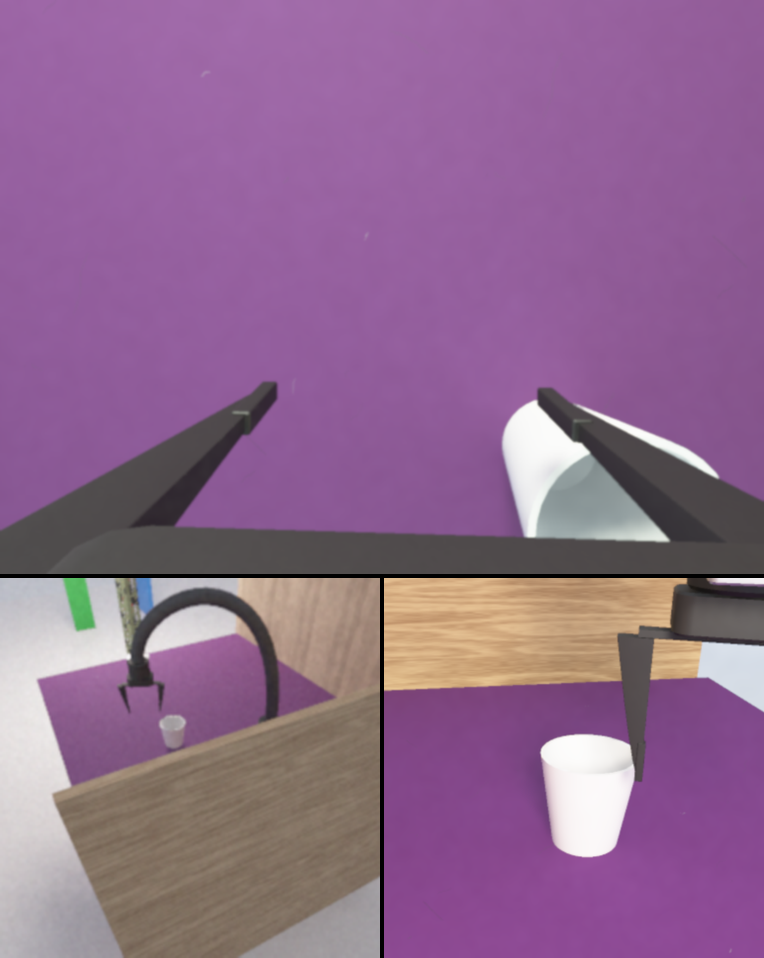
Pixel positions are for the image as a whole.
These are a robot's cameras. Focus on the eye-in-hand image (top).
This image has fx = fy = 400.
The surface at [535, 93] is how far from the surface at [426, 199]? Tell me briefly. Answer: Best guess: 90 mm.
Would you say the surface at [502, 95] sits under 100 mm away from the camera? Return a boolean. Answer: false
How far does the surface at [632, 195] lie from the point of view of this shot? Tell me briefly. Answer: 239 mm, roughly.
How far off is the surface at [426, 199] from whoever took this picture? Answer in a sentence. Answer: I'd say 243 mm.
